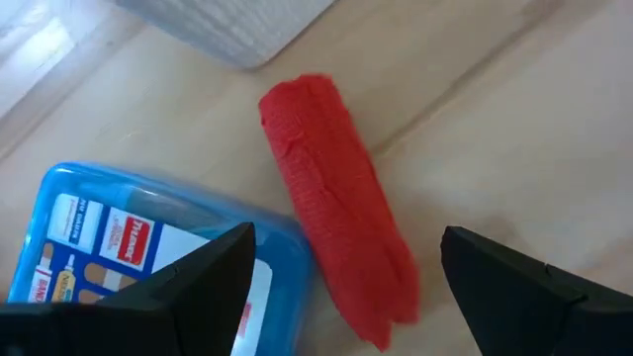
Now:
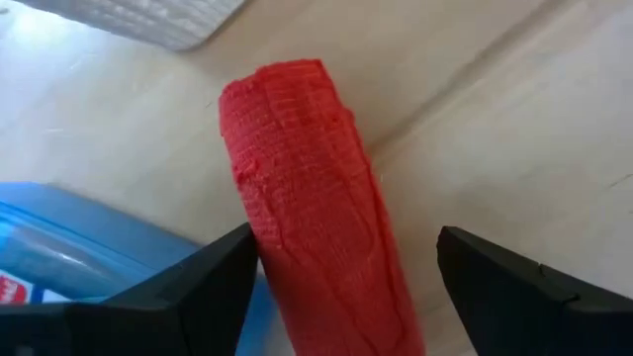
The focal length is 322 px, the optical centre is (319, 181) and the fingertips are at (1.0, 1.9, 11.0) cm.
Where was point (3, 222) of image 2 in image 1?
[125, 184]
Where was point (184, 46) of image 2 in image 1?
[253, 65]
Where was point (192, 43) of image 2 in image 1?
[260, 63]
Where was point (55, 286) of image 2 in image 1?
[172, 222]
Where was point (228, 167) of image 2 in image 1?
[271, 154]
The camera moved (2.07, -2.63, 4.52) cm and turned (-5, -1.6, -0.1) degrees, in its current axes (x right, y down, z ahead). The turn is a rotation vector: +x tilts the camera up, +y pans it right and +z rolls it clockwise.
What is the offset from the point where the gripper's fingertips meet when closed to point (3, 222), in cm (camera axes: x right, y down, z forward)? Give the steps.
Match in image 1: (125, 184)
Lens distortion: small
Without the rotation = (125, 184) rotated by (5, 1.6, 0.1) degrees = (137, 156)
Parallax in x = 137 − 3 = 134 px
Pixels from centre = 137 − 319 = -182 px
Depth = (focal length × move right − pixels from centre × move ahead) ÷ parallax = (322 × 2.07 − (-182) × 4.52) ÷ 134 = (666.54 − (-822.64)) ÷ 134 = 1489.18 ÷ 134 = 11.1 cm
Right of the camera = (x − centre x) × depth ÷ focal length = (3 − 319) × 11.1 ÷ 322 = -10.9 cm
Down from the camera = (y − centre y) × depth ÷ focal length = (222 − 181) × 11.1 ÷ 322 = 1.4 cm
From the fingertips = (right, down, depth) − fingertips = (-10.9, 1.4, 11.1) − (1.0, 1.9, 11.0) = (-11.9, -0.5, 0.1) cm
Between the fingers? no
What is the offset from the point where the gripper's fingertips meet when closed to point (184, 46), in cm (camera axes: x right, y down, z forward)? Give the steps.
Match in image 1: (253, 65)
Lens distortion: small
Without the rotation = (253, 65) rotated by (5, 1.6, 0.1) degrees = (260, 33)
Parallax in x = 260 − 184 = 76 px
Pixels from centre = 260 − 319 = -59 px
Depth = (focal length × move right − pixels from centre × move ahead) ÷ parallax = (322 × 2.07 − (-59) × 4.52) ÷ 76 = (666.54 − (-266.68)) ÷ 76 = 933.22 ÷ 76 = 12.3 cm
Right of the camera = (x − centre x) × depth ÷ focal length = (184 − 319) × 12.3 ÷ 322 = -5.2 cm
Down from the camera = (y − centre y) × depth ÷ focal length = (46 − 181) × 12.3 ÷ 322 = -5.2 cm
From the fingertips = (right, down, depth) − fingertips = (-5.2, -5.2, 12.3) − (1.0, 1.9, 11.0) = (-6.2, -7.1, 1.3) cm
Between the fingers? no
